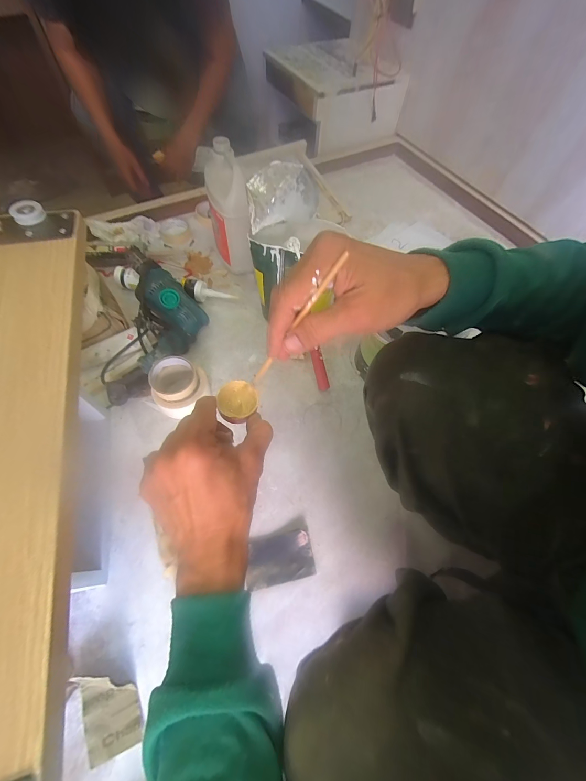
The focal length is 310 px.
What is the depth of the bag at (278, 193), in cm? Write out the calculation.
Endpoints: (277, 160), (277, 224)
Physical size ≈ 12.0 cm
Apparent size = 224 − 160 = 64 px
Depth = focal length × physical size / apparent size = 310 × 12.0 / 64 = 58.1 cm
